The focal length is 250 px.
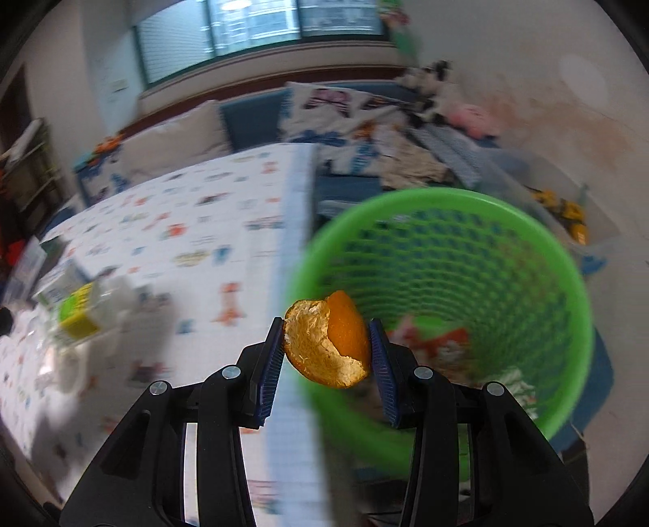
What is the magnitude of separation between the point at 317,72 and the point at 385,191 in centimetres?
89.9

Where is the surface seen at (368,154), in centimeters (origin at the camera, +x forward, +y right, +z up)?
(94.8, 17.1, 43.9)

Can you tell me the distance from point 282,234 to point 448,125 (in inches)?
38.80

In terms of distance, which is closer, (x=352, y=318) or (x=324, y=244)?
(x=352, y=318)

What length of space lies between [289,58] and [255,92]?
22.16 inches

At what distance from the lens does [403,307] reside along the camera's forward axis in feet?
1.217

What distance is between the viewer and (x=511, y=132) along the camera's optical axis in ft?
2.187

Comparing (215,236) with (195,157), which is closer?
(215,236)

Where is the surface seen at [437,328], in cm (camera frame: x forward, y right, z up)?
(32.0, 15.7, -9.4)

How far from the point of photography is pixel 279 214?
0.315 meters

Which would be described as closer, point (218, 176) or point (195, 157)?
point (218, 176)

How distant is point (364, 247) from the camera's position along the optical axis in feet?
0.866

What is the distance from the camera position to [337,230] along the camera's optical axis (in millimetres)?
235

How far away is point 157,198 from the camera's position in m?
0.415

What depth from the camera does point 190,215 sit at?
34.6 cm

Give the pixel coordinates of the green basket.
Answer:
(559, 259)

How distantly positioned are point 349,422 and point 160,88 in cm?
227.7

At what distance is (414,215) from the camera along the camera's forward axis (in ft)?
0.869
